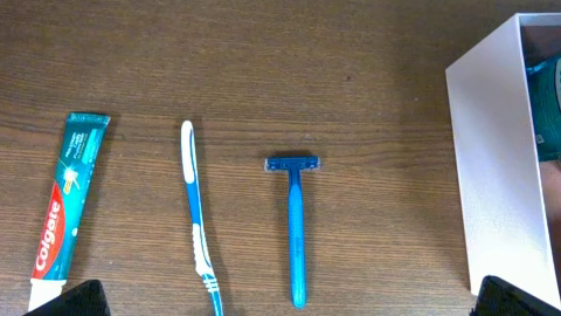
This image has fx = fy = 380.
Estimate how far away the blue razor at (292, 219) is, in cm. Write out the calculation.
Actual size ≈ 11.1 cm
Opposite edges: (292, 157), (292, 303)
Apparent size = 303 - 157 = 146 px
Depth = focal length × actual size / apparent size = 380 × 11.1 / 146 = 28.9 cm
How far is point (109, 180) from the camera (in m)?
0.29
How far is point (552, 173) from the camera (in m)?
0.32
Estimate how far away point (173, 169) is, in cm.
29.6
